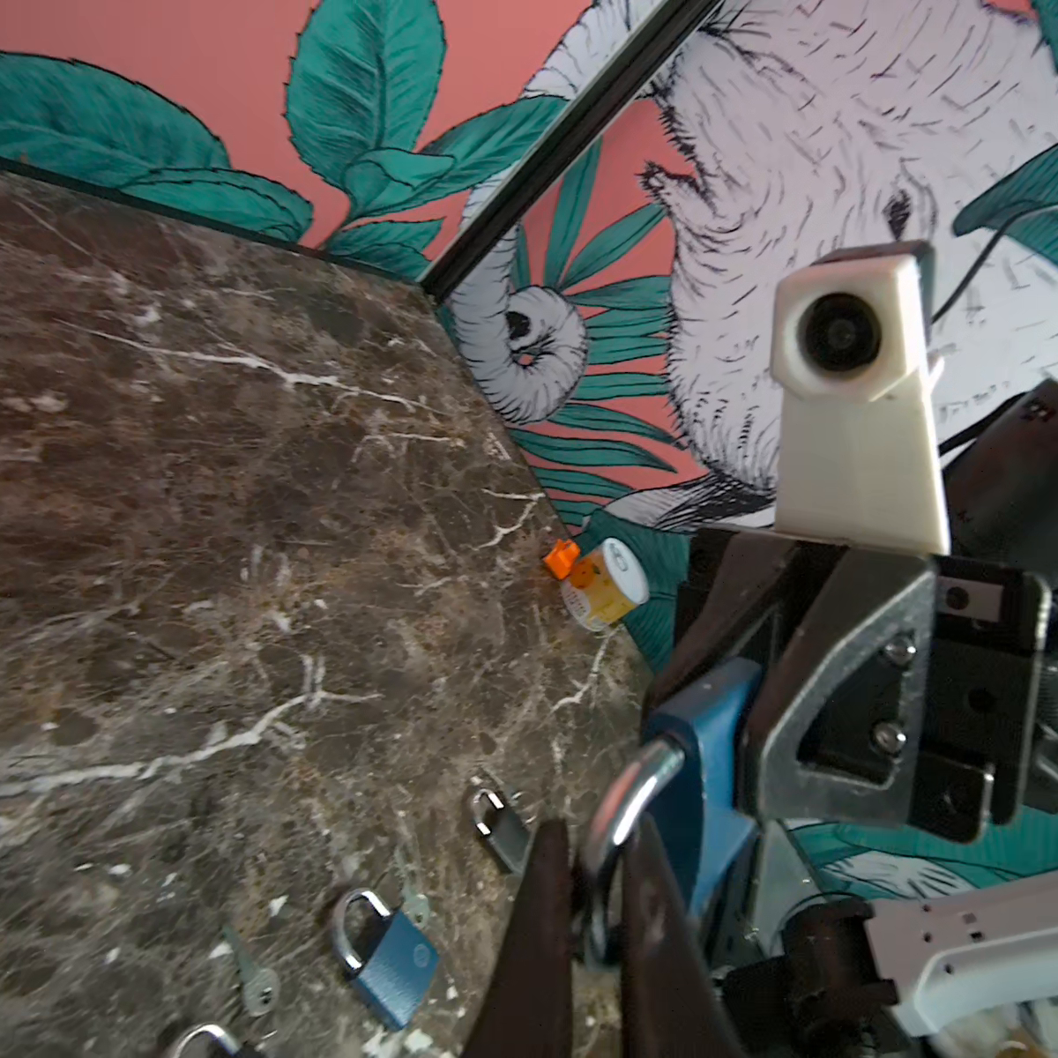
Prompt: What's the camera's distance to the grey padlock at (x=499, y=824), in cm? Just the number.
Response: 40.2

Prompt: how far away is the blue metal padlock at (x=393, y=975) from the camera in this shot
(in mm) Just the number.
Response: 298

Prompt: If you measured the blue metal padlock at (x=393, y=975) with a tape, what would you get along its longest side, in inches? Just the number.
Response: 2.5

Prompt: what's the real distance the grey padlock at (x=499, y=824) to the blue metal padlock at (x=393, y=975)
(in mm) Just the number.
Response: 111

